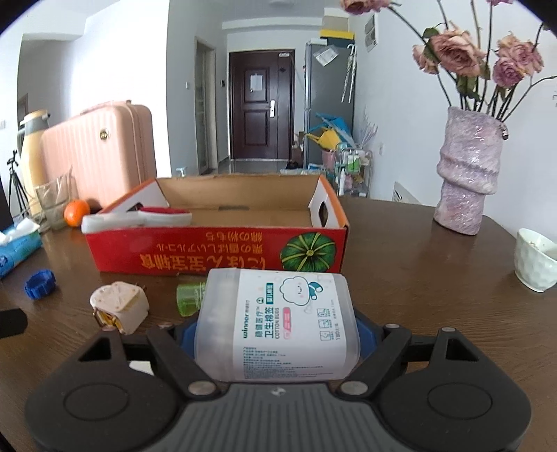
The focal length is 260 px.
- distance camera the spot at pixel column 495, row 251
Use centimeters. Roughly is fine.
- Approximately 37 cm
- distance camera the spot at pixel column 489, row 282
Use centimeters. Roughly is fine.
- Approximately 29 cm
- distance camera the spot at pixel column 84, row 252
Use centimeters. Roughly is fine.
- Approximately 34 cm
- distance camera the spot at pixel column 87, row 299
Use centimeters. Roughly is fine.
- Approximately 25 cm
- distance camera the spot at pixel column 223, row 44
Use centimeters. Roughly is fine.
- Approximately 332 cm
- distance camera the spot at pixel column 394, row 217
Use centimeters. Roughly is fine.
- Approximately 48 cm
